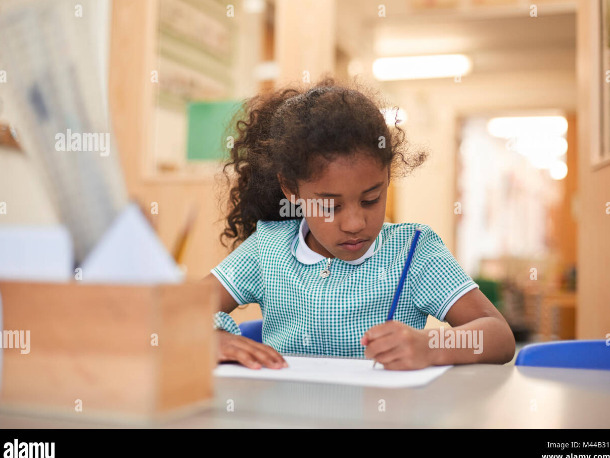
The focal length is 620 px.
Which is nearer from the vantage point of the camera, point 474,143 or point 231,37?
point 231,37

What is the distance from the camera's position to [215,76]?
2939 millimetres

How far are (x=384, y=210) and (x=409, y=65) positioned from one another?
468 cm

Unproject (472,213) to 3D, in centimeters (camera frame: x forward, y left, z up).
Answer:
(881, -240, 22)

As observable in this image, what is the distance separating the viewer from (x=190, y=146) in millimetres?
2885

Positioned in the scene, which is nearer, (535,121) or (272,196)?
(272,196)

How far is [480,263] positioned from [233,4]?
18.9 feet

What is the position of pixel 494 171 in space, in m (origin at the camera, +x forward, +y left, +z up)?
(9.32, -2.87, 0.86)

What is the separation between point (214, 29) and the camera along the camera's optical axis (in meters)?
2.98

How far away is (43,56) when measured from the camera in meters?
0.44

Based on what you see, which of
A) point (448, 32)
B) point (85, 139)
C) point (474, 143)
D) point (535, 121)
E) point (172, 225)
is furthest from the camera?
point (474, 143)

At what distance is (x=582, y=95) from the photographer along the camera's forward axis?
2.47 m

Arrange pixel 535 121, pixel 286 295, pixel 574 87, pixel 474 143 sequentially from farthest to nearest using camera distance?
pixel 474 143, pixel 535 121, pixel 574 87, pixel 286 295

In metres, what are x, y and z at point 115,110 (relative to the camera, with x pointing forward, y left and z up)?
(2.96, 0.91, 0.57)

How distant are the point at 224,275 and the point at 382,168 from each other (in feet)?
1.29

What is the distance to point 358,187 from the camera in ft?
3.64

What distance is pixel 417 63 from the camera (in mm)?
5489

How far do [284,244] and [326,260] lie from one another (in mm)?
101

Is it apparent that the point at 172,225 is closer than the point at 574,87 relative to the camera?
Yes

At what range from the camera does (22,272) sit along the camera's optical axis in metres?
0.48

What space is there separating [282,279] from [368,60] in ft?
14.3

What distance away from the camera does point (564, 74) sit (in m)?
5.91

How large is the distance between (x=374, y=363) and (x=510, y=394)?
24cm
